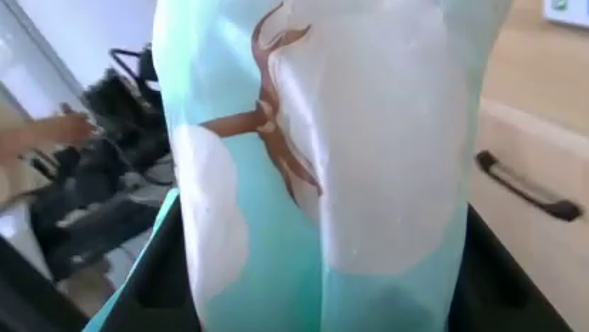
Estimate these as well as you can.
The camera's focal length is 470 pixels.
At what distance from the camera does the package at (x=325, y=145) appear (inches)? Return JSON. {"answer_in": 2.8}
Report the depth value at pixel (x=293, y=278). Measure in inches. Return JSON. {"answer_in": 3.0}
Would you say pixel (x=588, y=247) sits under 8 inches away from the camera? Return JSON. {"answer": false}
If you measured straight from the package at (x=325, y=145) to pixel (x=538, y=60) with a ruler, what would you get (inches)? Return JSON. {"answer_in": 17.8}
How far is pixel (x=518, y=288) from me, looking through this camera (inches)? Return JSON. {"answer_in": 3.3}
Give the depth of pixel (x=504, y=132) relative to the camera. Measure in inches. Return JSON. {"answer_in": 17.4}
